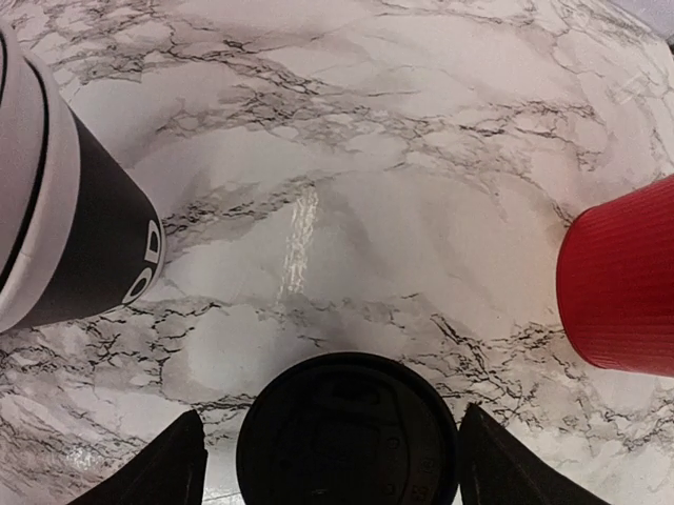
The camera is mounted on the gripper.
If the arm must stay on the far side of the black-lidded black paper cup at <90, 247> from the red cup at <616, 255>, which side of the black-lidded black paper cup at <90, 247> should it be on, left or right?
left
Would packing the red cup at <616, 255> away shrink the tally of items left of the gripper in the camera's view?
no
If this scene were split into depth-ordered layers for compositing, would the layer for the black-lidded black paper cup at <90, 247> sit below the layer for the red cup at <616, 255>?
no
